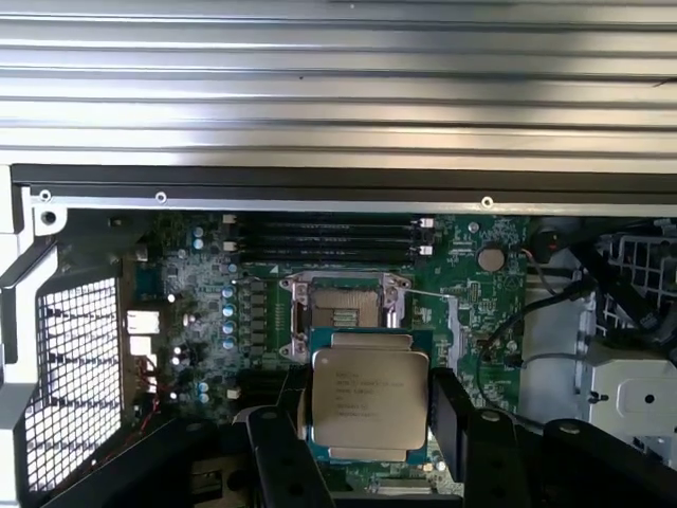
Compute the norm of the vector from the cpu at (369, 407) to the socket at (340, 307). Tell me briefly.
19 centimeters
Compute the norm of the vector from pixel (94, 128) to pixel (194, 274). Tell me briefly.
15 centimeters
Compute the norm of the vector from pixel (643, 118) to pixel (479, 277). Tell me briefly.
19 centimeters
